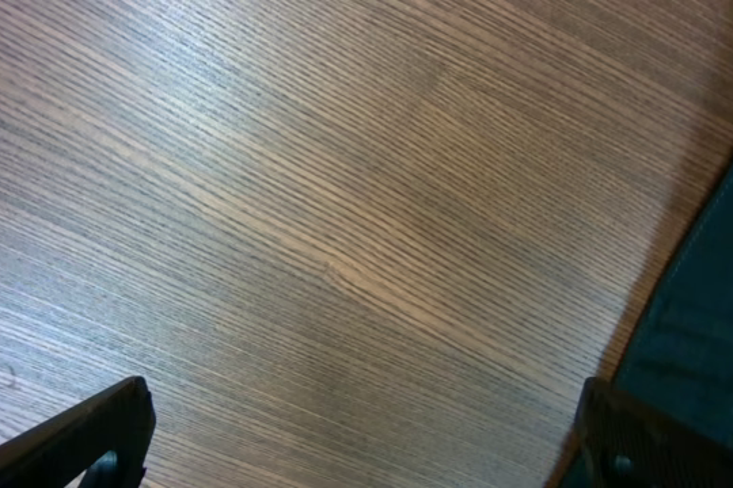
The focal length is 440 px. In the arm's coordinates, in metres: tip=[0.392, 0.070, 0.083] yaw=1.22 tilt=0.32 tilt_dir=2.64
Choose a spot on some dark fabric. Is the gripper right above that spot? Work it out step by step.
Dark fabric: at (710, 366)
Where the gripper would land: (355, 292)
Gap right in the image: about 0.166 m
Gap up in the image: about -0.037 m
Image right, in the arm's axes = (cos(yaw), sin(yaw)) = (cos(1.22), sin(1.22)) = (0.344, 0.939)
Image up, in the arm's axes = (-sin(yaw), cos(yaw)) = (-0.939, 0.344)
Move = gap right * image right + gap up * image up = 0.166 * (0.344, 0.939) + (-0.037) * (-0.939, 0.344) = (0.092, 0.143) m
Goal = tip + move = (0.392, 0.070) + (0.092, 0.143) = (0.484, 0.213) m
Distance to move = sqrt(0.092^2 + 0.143^2) = 0.170 m
Lined up (within 0.02 m)? 0.170 >= 0.02, so no
